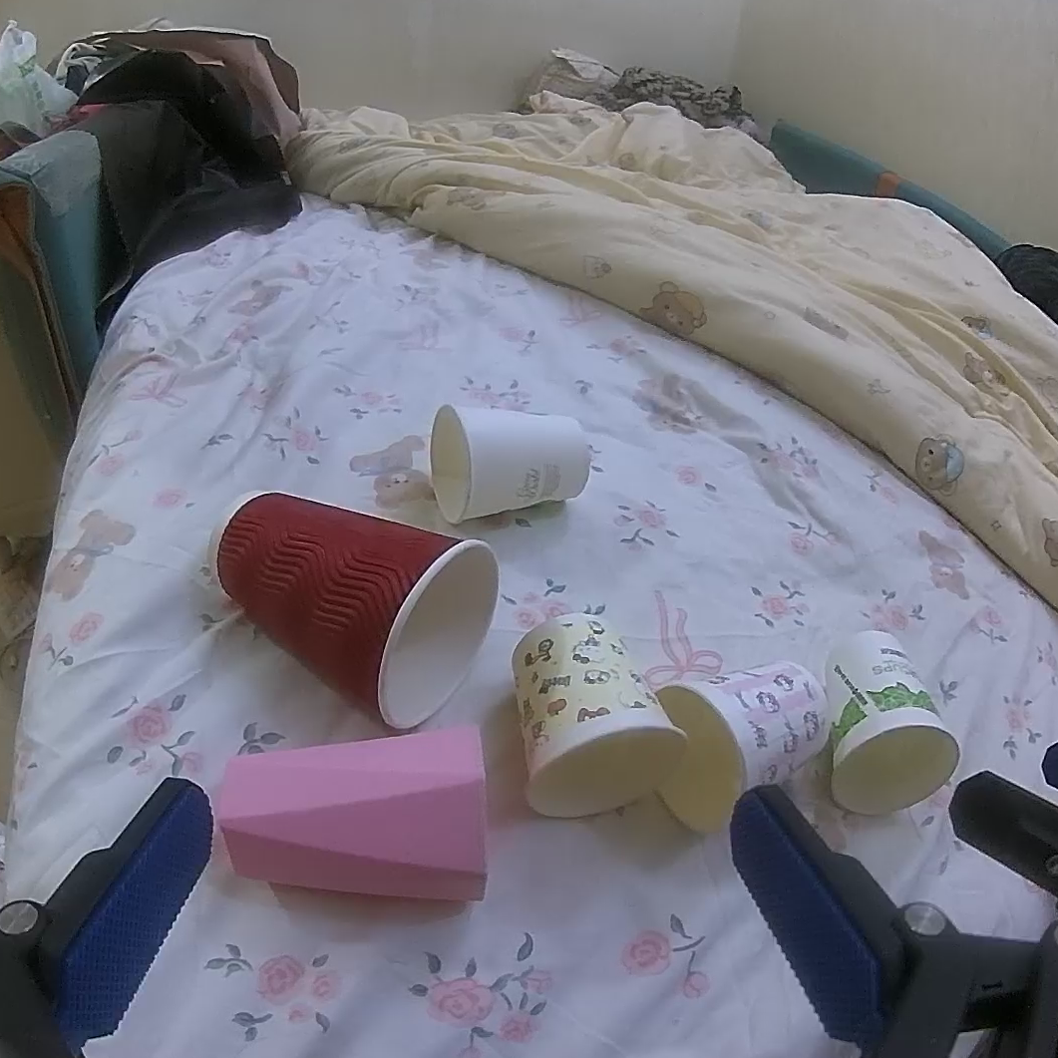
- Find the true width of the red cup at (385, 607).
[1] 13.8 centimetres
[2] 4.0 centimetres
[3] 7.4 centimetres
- 3
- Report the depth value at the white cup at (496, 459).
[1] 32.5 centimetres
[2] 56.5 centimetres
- 1
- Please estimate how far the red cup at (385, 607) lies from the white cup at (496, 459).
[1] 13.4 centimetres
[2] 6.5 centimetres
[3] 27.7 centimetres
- 1
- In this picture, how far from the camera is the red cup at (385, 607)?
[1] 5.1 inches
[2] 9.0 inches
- 2
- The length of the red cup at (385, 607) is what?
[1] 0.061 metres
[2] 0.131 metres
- 2
